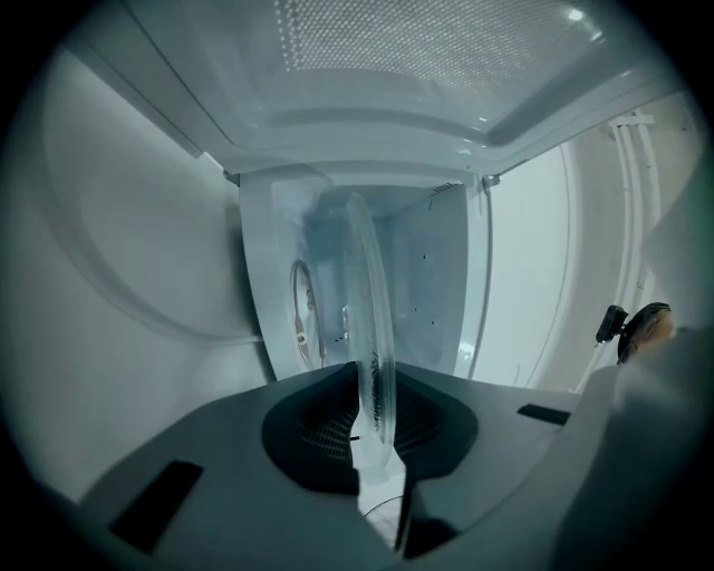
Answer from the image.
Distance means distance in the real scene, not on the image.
> How far is the spot at [245, 185] located from the spot at [440, 251]? Round it.
about 21 centimeters
> What depth would a depth sensor at the camera report for the spot at [391, 157]? Round it.
about 11 centimeters
> What's the distance from my viewpoint to the spot at [465, 186]? Round it.
about 13 centimeters
> What margin of depth does the spot at [444, 238] have over the spot at [391, 143]? Round it.
about 8 centimeters
> Range to the spot at [285, 154]? Round it.
about 10 centimeters
> Find the distance between the spot at [245, 185] and the camera. Round it.
about 11 centimeters
